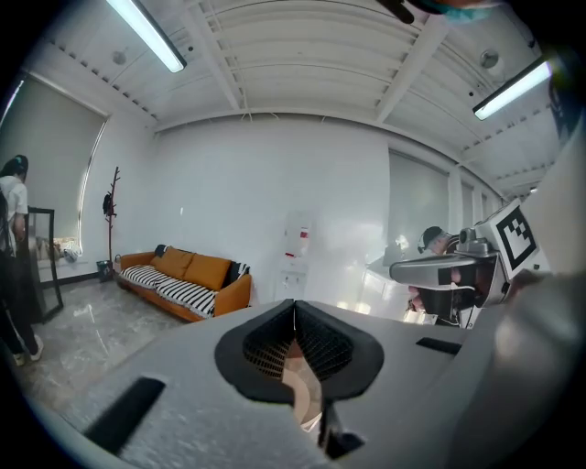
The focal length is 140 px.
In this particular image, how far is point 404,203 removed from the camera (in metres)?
1.587

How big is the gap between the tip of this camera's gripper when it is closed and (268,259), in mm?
1575

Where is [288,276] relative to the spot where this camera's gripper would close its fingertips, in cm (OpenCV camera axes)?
(-4.6, 37.8, 120.1)

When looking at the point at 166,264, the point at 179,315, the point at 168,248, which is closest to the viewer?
the point at 179,315

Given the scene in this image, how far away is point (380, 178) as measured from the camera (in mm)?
1575

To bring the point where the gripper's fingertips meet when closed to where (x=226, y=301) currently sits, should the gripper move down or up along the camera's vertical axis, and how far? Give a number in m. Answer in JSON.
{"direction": "down", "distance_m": 0.551}

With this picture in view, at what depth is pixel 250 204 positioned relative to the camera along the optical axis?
1.642 meters

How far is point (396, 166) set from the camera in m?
1.593

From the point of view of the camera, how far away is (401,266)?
14.0cm

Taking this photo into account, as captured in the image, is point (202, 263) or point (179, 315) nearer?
point (179, 315)

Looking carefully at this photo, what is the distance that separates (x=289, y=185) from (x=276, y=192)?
17.9cm

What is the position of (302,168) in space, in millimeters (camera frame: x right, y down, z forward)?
(121, -793, 1617)

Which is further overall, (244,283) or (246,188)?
(246,188)

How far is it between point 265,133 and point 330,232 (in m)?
1.589

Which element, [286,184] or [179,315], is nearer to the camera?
[179,315]

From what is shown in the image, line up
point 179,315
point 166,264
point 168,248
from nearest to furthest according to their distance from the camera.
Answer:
point 179,315 < point 166,264 < point 168,248

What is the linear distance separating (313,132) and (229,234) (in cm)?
175.2

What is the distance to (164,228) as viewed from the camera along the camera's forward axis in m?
1.703

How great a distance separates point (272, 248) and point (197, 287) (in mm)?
964

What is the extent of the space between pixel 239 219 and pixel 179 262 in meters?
0.958

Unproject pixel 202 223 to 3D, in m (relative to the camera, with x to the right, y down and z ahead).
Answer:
(-1.213, -0.109, 1.672)

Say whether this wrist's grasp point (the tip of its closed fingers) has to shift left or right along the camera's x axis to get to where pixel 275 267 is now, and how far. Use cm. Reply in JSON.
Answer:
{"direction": "left", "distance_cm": 22.1}

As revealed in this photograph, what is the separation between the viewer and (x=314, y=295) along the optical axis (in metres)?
1.605

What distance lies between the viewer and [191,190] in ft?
5.533

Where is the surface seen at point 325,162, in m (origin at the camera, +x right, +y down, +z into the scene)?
(0.410, -0.874, 1.604)

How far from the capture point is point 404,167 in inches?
62.62

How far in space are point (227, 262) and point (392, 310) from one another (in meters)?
1.885
